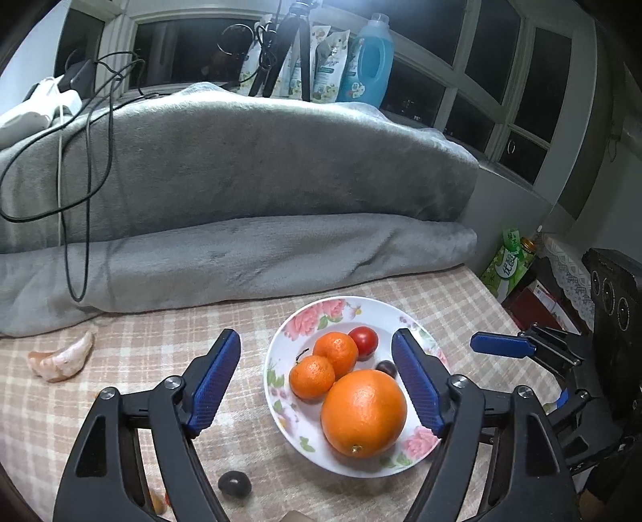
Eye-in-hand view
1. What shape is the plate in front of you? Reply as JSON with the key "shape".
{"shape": "round"}
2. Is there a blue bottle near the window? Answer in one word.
Yes
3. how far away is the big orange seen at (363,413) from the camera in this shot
13.5 centimetres
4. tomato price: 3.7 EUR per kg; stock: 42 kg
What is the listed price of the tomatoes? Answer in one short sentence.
The tomatoes are listed at 3.7 EUR per kg.
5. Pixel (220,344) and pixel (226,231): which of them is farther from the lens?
Pixel (226,231)
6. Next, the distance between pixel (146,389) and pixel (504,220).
80.9 centimetres
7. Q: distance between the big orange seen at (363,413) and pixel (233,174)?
23.5 centimetres
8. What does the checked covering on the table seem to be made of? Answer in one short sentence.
It seems to be made of fabric.
